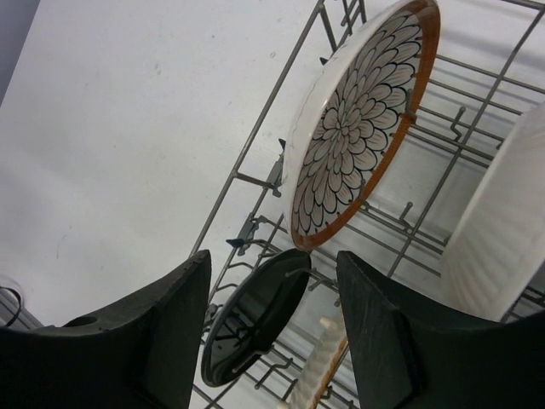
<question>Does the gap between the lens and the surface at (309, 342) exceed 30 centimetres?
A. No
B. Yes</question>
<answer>B</answer>
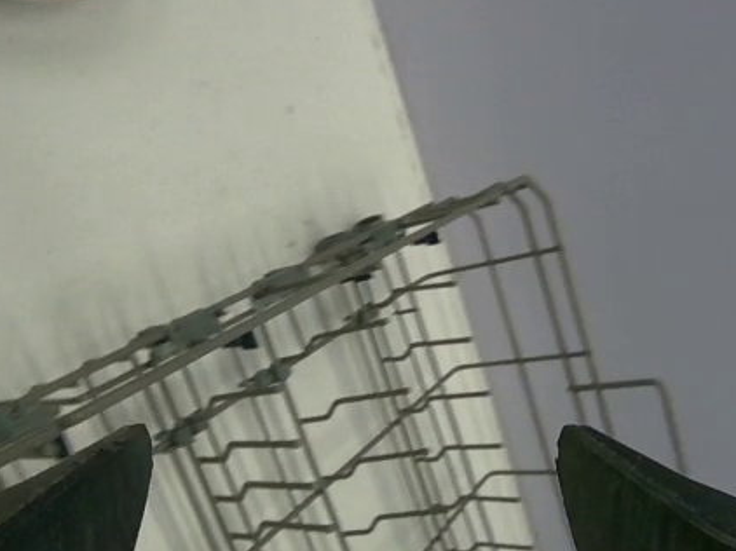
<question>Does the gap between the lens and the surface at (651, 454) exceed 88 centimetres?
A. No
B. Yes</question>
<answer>A</answer>
